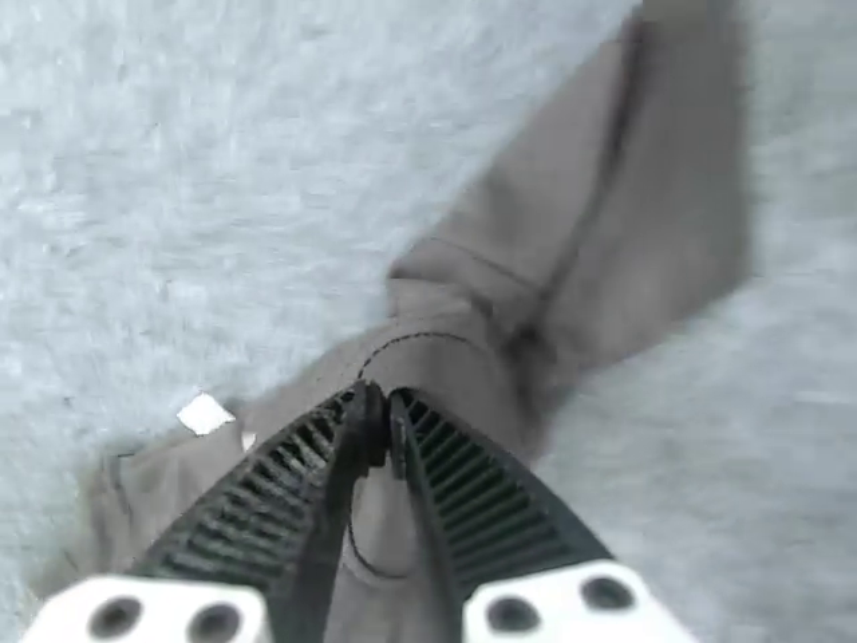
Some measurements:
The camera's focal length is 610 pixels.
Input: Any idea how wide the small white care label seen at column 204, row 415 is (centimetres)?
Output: 1.6 cm
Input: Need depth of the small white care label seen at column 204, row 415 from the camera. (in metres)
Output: 0.249 m
